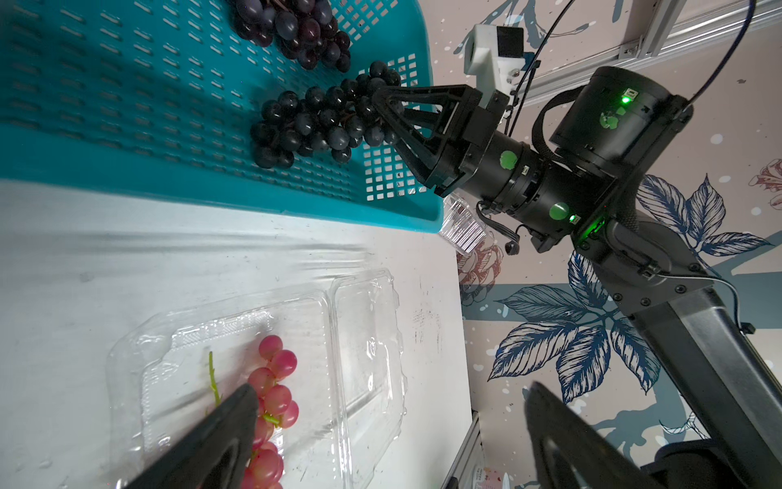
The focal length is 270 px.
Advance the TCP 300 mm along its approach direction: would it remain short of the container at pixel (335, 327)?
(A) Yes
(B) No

B

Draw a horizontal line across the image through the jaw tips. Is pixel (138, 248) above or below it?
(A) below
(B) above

B

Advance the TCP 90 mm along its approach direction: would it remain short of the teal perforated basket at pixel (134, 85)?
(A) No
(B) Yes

B

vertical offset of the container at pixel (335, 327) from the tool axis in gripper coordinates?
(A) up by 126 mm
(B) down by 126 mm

B

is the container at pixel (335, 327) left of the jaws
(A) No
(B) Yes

B

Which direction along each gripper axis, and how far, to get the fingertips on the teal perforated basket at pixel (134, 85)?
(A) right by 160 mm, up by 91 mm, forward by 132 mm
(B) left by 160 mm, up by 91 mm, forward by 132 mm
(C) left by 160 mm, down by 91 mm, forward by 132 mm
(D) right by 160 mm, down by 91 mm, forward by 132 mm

B

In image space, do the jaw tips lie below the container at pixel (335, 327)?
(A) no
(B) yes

B

